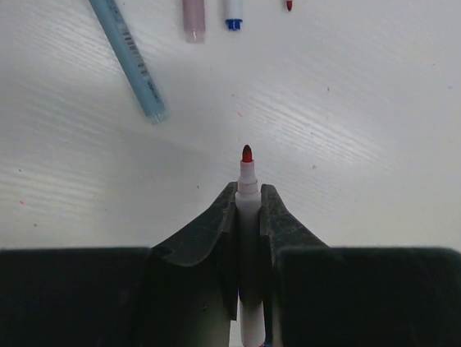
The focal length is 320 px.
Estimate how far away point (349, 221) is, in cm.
23.3
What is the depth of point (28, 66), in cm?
15.5
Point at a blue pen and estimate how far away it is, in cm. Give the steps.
Location: (107, 10)
Edge pixels: (109, 40), (129, 30)
Size in the image = √((129 - 109)² + (40 - 30)²) = 22 px
Real size ≈ 1.1 cm
Distance from the camera = focal length × real size / size in the image = 320 × 1.1 / 22 = 16.0 cm
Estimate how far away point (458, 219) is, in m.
0.267
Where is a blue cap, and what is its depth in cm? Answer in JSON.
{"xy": [234, 24], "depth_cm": 17.5}
